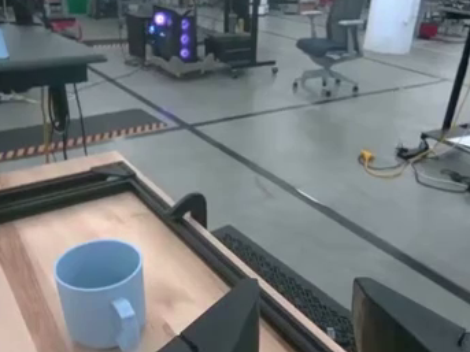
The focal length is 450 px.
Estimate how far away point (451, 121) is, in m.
3.36
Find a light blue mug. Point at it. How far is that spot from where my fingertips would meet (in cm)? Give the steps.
Where the fingertips would meet: at (306, 293), depth ≈ 10.9 cm
Light blue mug: at (100, 293), depth ≈ 41.4 cm
Forward = object depth − fingertip depth = 41.4 − 10.9 = 30.5 cm
Right of the fingertips ≈ -16.2 cm
Down from the fingertips ≈ 5.3 cm
Distance = √(forward² + right² + down²) = √(30.5² + (-16.2)² + 5.3²) = 34.9 cm
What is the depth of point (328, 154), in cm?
312.1
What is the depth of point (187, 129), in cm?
339.2
